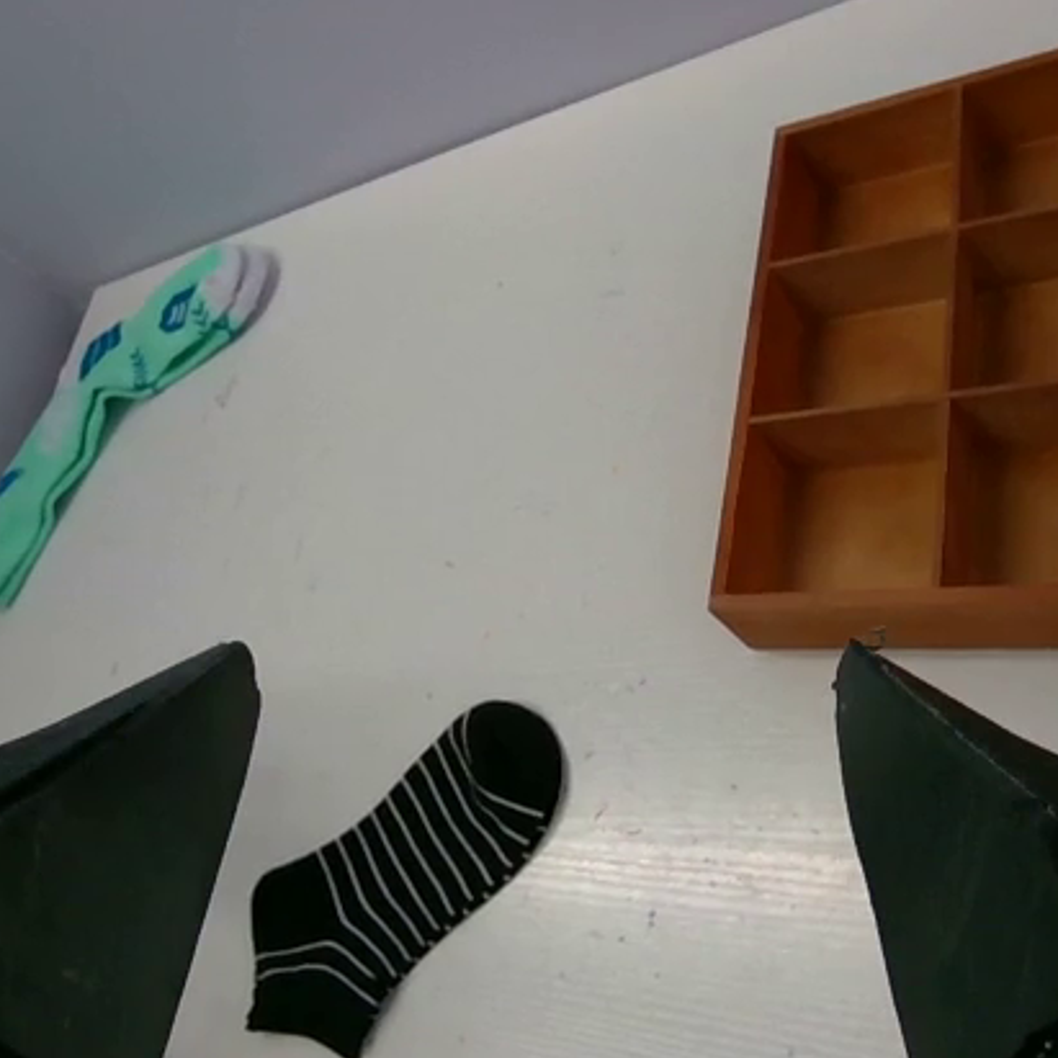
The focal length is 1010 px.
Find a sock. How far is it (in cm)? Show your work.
Location: (346, 915)
Opposite edges: (260, 1029), (529, 711)
Size in pixels = sqrt((529 - 260)^2 + (1029 - 711)^2) = 417 px
Actual size: about 20.3 cm
Distance = focal length * actual size / size in pixels = 1010 * 20.3 / 417 = 49.2 cm
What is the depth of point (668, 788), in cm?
43.3
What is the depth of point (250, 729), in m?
0.151
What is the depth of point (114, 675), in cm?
66.8
